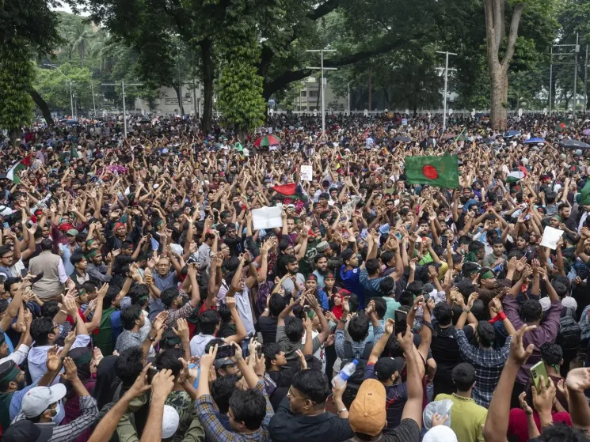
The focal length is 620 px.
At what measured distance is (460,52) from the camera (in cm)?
3393

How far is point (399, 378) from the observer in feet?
13.4

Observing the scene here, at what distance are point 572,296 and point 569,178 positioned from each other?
202 inches

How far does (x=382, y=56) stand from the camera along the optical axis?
133 ft

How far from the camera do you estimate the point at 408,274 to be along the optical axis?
687 cm

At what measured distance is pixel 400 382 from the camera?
411cm

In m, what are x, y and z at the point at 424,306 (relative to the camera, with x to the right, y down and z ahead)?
(0.96, 0.64, 4.58)

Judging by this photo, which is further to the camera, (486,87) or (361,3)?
(486,87)

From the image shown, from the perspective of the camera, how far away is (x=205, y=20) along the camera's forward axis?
25.2m

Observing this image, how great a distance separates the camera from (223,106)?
25.6m

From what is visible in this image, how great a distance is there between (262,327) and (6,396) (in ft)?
6.91

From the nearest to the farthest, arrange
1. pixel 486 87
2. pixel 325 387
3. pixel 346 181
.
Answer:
1. pixel 325 387
2. pixel 346 181
3. pixel 486 87

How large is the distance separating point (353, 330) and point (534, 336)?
146cm

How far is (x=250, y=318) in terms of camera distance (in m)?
6.20

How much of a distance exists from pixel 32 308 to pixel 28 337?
4.64 feet

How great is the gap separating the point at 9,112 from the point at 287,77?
51.1 feet

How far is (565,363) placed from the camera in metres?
5.33

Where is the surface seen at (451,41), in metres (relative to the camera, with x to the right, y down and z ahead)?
(8.43, -9.72, 33.28)

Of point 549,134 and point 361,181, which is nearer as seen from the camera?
point 361,181

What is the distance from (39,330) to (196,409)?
173 cm

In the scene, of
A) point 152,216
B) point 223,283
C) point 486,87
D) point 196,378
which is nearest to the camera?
point 196,378

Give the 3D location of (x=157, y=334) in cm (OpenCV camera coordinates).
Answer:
(-97, 80, 434)

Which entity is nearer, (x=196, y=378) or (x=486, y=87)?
(x=196, y=378)
